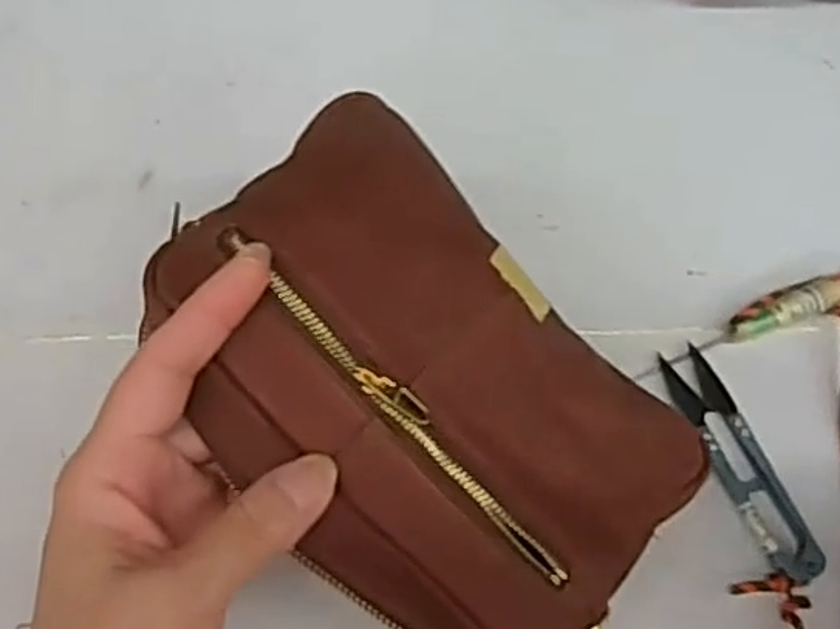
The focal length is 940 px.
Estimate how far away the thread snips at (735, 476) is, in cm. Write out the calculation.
Edge pixels: (664, 359), (798, 586)
Actual span: about 10.4 cm
Apparent span = sqrt((798 - 664)^2 + (586 - 359)^2) = 264 px
Distance from the camera = focal length * actual span / apparent span = 940 * 10.4 / 264 = 37.0 cm
